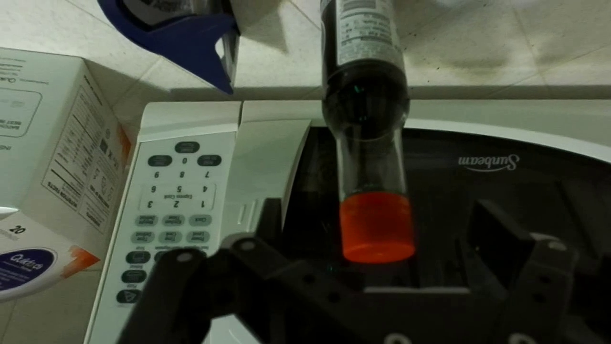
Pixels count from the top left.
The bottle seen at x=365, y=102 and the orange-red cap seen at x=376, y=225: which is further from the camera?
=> The bottle is further.
